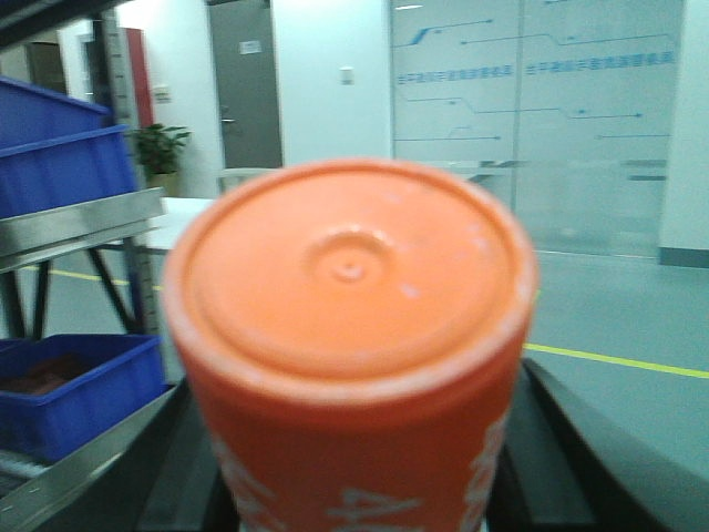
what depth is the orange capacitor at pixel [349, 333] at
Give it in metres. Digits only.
0.067
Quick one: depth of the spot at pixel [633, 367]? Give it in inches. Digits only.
96.0
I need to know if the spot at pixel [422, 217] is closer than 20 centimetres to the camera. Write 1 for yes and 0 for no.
1
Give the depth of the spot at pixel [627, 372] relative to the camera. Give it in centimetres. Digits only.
238.0
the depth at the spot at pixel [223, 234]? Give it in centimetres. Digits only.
8.0
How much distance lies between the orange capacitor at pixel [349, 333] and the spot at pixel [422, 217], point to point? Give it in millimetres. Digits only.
22
